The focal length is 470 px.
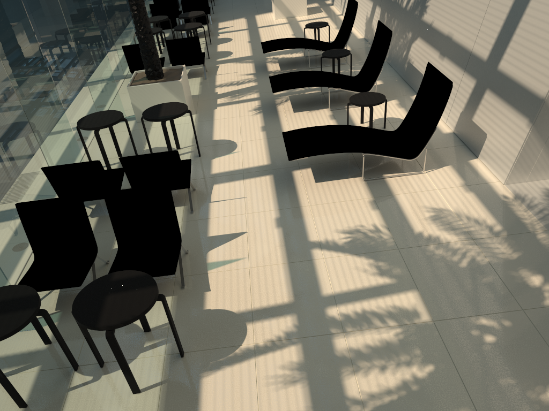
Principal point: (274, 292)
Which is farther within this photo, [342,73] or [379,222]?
[342,73]

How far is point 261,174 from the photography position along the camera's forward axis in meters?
6.74

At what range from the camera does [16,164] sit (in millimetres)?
5663

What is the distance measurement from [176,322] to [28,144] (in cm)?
344

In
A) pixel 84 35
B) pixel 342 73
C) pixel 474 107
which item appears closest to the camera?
pixel 474 107

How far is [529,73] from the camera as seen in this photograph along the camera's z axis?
18.0 feet

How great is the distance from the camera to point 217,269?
16.9ft

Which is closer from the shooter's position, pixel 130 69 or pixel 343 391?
pixel 343 391

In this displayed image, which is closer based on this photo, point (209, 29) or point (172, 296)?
point (172, 296)

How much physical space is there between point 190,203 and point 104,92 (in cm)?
409

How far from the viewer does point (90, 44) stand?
8.10 m

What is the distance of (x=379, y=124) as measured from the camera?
7667 mm

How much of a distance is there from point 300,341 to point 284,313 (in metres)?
0.40

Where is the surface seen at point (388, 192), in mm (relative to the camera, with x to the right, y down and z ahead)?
(1473, -1282, 6015)

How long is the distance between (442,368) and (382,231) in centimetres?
204

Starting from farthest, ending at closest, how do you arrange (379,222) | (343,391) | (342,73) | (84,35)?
(342,73), (84,35), (379,222), (343,391)

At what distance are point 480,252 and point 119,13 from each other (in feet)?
31.5

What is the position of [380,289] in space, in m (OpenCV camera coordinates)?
(1.06, -0.03, 4.64)

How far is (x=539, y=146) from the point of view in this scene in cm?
558

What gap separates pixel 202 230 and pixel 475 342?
133 inches

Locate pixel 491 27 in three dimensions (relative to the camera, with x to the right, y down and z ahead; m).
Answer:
(2.91, -3.57, 6.28)

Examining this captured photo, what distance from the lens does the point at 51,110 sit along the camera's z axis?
6.05m

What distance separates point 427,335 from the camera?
413cm
